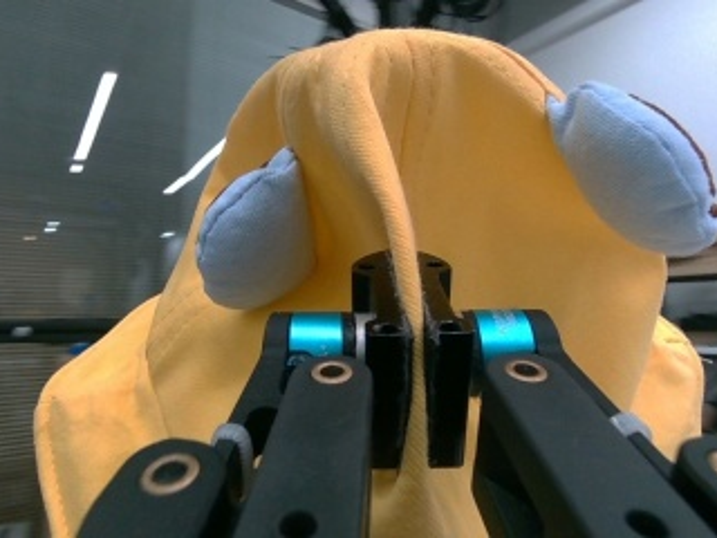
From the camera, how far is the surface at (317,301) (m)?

0.17

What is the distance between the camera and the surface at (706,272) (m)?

2.84

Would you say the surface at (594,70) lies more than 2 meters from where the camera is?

Yes.

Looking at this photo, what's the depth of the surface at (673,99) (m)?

3.20

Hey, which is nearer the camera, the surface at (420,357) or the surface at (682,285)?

surface at (420,357)

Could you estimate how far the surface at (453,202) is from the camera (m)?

0.17

